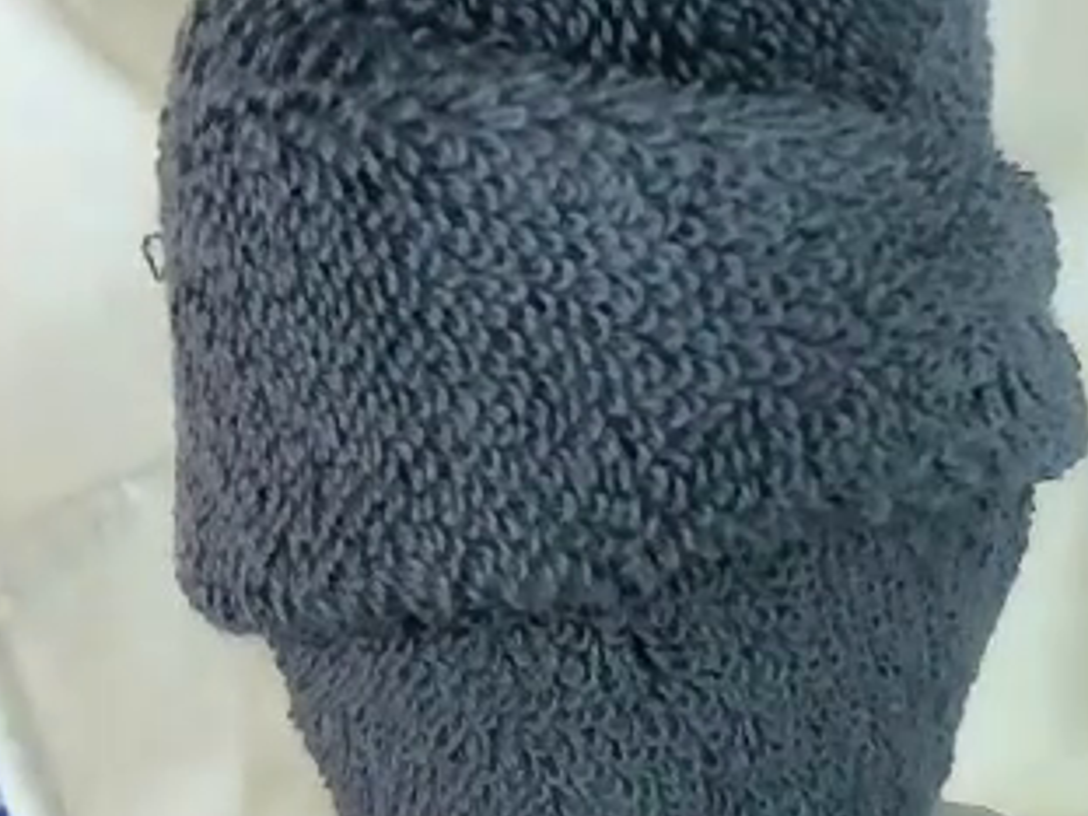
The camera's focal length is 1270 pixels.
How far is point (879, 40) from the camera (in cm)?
7.8
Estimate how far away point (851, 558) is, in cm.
8.3
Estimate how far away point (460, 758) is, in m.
0.09
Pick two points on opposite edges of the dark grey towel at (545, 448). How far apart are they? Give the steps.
Actual span: about 6.4 cm
Endpoints: (178, 471), (1086, 415)
Span in the image = sqrt((1086 - 178)^2 + (471 - 415)^2) = 910 px
